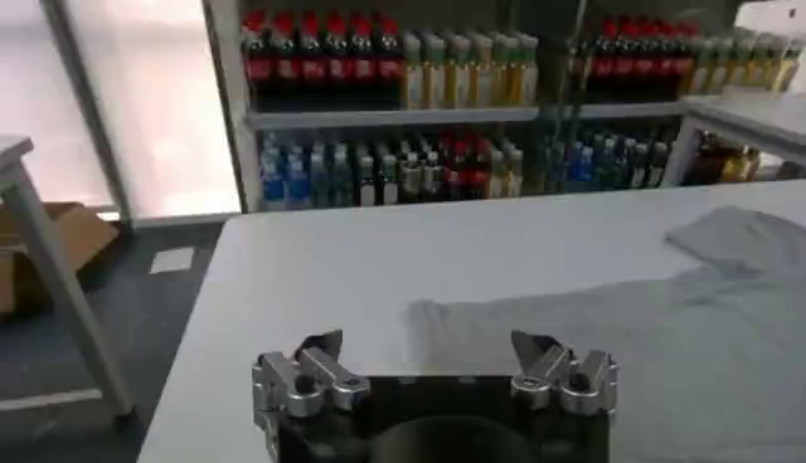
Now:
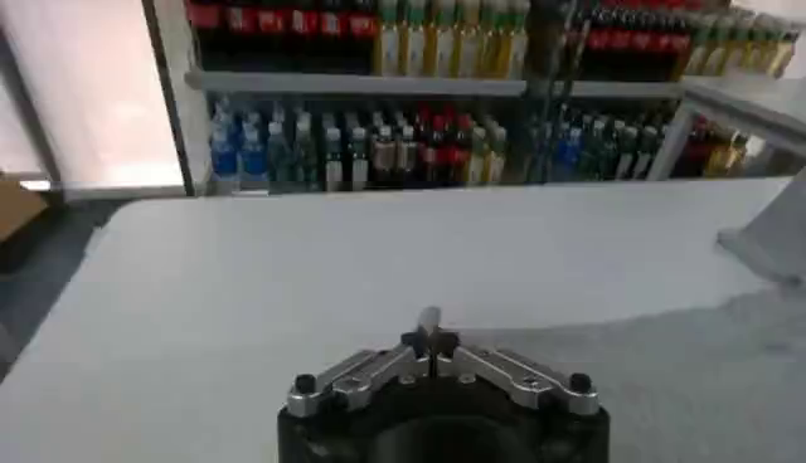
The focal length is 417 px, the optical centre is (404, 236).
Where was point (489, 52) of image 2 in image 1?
[502, 83]
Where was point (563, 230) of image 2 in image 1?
[552, 227]
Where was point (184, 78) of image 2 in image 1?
[242, 120]
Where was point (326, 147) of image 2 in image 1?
[361, 173]
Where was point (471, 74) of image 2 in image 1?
[488, 104]
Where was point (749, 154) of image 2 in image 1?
[763, 165]
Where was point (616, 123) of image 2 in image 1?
[626, 141]
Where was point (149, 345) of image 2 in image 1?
[267, 300]
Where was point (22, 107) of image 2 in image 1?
[102, 150]
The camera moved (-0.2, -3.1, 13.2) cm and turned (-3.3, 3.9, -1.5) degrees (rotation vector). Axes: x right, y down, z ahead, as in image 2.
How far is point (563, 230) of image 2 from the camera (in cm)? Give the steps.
Same point in image 1: (552, 227)
Lens distortion: small
Corrected for the turn = (552, 227) rotated by (3.3, -3.9, 1.5) degrees = (522, 207)
Shift in x = 522 - 563 = -41 px
Pixels from centre = 522 - 404 = 118 px
Depth = (focal length × move right - pixels from centre × move ahead) / shift = (417 × (-0.2) - 118 × 13.2) / (-41) = (-83.4 - 1557.6) / (-41) = -1641 / (-41) = 40.0 cm
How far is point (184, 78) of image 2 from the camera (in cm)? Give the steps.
Same point in image 1: (242, 120)
Lens distortion: small
Corrected for the turn = (242, 120) rotated by (3.3, -3.9, 1.5) degrees = (209, 85)
Shift in x = 209 - 184 = 25 px
Pixels from centre = 209 - 404 = -195 px
Depth = (focal length × move right - pixels from centre × move ahead) / shift = (417 × (-0.2) - (-195) × 13.2) / 25 = (-83.4 - (-2574)) / 25 = 2490.6 / 25 = 99.6 cm
